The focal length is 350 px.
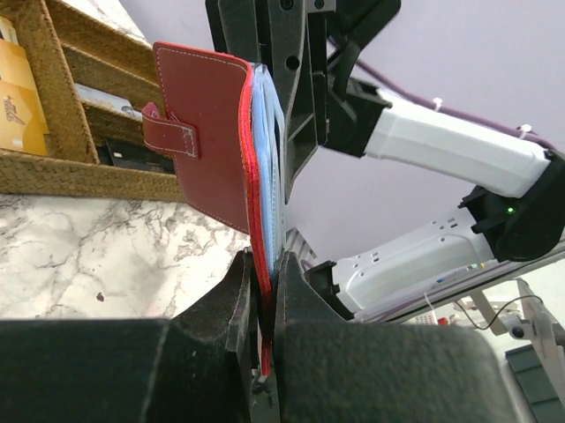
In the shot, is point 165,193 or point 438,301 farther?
point 438,301

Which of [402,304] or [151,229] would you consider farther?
[402,304]

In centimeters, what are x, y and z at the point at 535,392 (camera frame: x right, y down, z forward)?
(157.4, 111.5, 215.6)

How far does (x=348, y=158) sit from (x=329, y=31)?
18.17 inches

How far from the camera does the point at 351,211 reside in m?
0.771

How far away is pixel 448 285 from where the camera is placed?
0.769 meters

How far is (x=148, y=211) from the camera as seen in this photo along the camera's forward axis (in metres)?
0.465

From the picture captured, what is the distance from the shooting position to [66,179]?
340 millimetres

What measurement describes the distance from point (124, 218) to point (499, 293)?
2.717 ft

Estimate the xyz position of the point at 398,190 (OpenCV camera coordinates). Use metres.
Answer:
(0.238, -0.053, 0.727)

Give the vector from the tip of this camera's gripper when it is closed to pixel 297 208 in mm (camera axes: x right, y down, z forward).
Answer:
(35, -36, 650)

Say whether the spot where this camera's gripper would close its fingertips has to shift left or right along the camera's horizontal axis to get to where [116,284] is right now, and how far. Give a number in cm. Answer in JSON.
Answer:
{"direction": "left", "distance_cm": 17.6}

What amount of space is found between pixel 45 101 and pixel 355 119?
350 mm

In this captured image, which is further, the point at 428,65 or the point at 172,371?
the point at 428,65

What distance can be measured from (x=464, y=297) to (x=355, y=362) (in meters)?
0.841

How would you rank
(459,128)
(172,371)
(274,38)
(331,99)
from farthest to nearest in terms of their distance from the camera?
(459,128), (331,99), (274,38), (172,371)

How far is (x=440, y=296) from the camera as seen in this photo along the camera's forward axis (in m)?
0.769

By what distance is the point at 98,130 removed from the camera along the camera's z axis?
16.66 inches

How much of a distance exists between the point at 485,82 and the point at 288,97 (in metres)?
0.550

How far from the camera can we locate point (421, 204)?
0.725 metres

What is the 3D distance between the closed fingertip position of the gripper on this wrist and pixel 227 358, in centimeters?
9.7

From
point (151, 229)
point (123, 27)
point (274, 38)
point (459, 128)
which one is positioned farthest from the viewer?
point (123, 27)

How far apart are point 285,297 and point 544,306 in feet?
2.698

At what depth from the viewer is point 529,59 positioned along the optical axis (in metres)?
0.566

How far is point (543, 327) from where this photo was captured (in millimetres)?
679

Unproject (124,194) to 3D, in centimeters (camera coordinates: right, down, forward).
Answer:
(-19.6, -2.6, 41.7)

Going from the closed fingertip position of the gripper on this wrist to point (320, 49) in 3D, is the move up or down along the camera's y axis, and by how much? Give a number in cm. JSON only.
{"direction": "up", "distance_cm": 13.0}
